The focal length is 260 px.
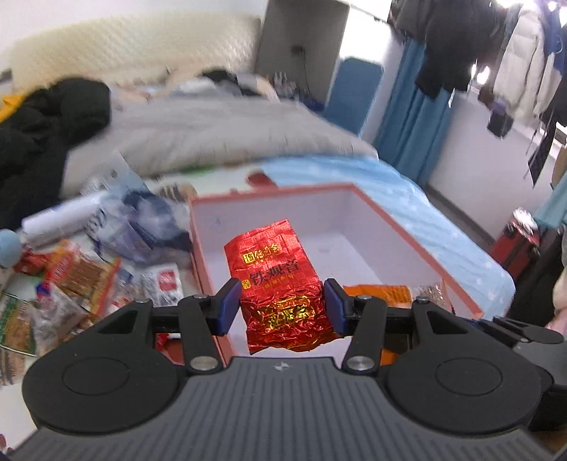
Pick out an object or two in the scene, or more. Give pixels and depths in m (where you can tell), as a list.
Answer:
- grey duvet [220,138]: 0.685 m
- open orange box [408,231]
- black jacket [43,128]
- red foil tea packet [280,287]: 0.150 m

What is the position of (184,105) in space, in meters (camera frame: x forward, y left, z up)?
(0.849, 0.357, 0.428)

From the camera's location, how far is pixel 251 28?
153.6 centimetres

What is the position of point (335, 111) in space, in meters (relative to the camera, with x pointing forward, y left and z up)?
(1.747, -0.369, 0.797)

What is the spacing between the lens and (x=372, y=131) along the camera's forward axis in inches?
89.30

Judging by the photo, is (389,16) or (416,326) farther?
(389,16)

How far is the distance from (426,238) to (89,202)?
757mm

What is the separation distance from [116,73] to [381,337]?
1.903m

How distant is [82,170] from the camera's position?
0.477 m

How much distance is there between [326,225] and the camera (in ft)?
1.733

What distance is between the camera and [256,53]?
1.689 meters

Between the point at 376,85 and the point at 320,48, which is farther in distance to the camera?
the point at 320,48

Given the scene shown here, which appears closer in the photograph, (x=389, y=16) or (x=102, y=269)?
(x=102, y=269)

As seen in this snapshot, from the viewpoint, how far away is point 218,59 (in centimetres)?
156.8

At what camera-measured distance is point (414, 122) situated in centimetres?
198.8

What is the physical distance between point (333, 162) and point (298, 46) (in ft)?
5.184

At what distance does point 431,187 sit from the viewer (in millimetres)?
2139

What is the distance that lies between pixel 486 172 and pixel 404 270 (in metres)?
1.953
